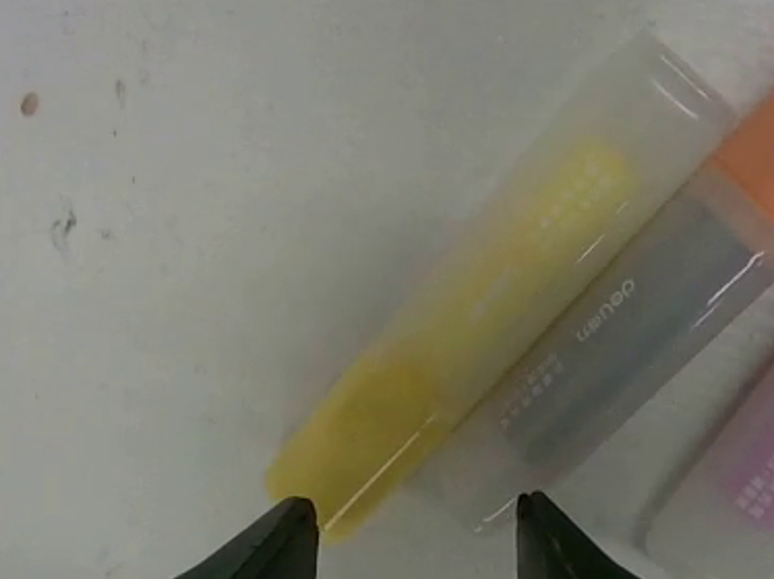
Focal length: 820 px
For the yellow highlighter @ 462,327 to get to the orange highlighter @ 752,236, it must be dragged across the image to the right.
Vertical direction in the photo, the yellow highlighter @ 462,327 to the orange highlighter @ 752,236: up.
